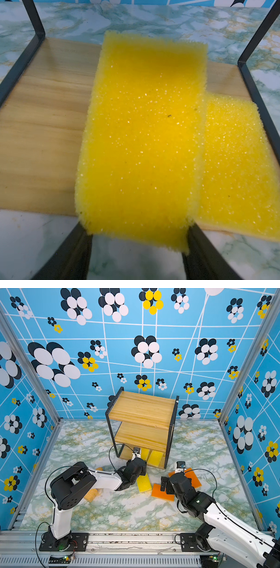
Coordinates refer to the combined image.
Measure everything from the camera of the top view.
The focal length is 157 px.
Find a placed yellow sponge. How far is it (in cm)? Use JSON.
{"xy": [239, 169], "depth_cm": 12.1}
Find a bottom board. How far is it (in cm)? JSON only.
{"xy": [37, 135], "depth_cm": 14.1}
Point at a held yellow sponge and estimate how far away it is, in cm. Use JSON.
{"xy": [141, 135], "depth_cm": 8.7}
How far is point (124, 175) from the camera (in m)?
0.081
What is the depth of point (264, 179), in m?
0.119
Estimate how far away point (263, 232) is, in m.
0.104
